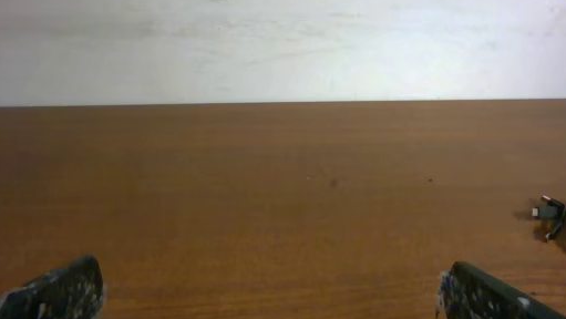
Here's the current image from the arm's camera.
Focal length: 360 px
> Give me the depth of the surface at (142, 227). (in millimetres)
Somewhere near 355 millimetres.
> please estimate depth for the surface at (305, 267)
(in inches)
12.4 inches, roughly.
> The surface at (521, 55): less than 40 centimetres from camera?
Nope.
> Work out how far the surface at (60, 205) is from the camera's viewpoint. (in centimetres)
Depth: 38.1 centimetres.
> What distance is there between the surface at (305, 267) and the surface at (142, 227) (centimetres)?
Best guess: 16.5 centimetres.
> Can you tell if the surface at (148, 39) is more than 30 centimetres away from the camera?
Yep.
